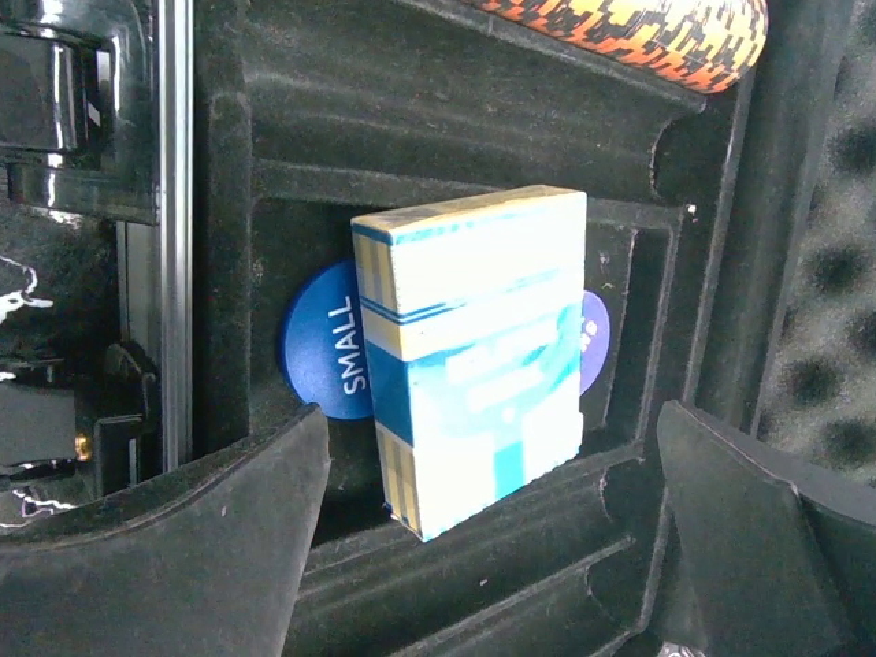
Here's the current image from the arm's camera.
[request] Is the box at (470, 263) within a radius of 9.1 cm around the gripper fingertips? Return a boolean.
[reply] True
